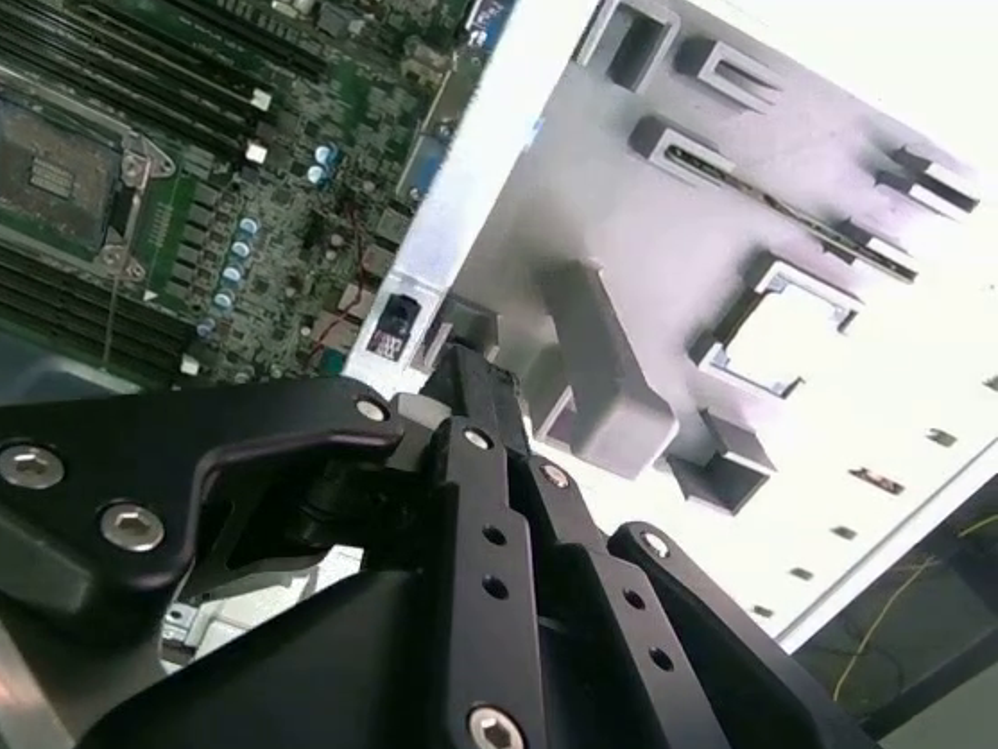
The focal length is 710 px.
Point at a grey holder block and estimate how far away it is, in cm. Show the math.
Pixel: (740, 468)
Edge pixels: (696, 501), (748, 430)
Span in the image = sqrt((748 - 696)**2 + (501 - 430)**2) = 88 px
Physical span ~ 4.9 cm
Distance = focal length * physical span / span in the image = 710 * 4.9 / 88 = 39.5 cm
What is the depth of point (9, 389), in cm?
34.4
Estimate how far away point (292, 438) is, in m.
0.097
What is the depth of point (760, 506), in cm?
43.6
